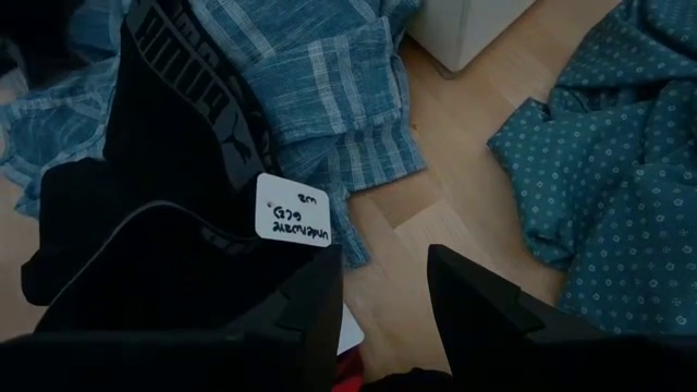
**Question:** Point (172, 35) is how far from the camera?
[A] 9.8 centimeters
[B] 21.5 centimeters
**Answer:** B

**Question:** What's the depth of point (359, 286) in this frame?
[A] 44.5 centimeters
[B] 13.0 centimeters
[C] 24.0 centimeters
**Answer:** C

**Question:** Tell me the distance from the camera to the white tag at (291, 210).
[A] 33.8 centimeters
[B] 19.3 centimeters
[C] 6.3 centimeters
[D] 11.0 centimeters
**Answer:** B

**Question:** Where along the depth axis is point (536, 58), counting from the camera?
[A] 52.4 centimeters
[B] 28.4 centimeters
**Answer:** B

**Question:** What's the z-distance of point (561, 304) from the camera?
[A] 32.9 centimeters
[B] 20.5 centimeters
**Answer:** B

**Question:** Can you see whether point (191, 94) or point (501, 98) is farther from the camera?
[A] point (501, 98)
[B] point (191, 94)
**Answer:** A

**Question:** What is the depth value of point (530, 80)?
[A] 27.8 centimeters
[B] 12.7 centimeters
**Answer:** A

